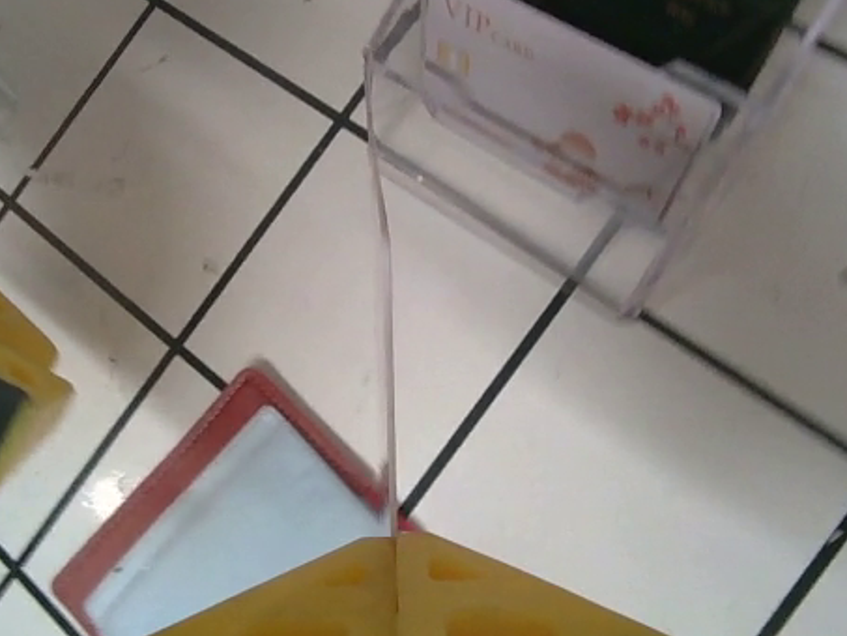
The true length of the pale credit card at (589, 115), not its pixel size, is 8.7 centimetres.
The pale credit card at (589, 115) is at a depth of 20.3 centimetres.
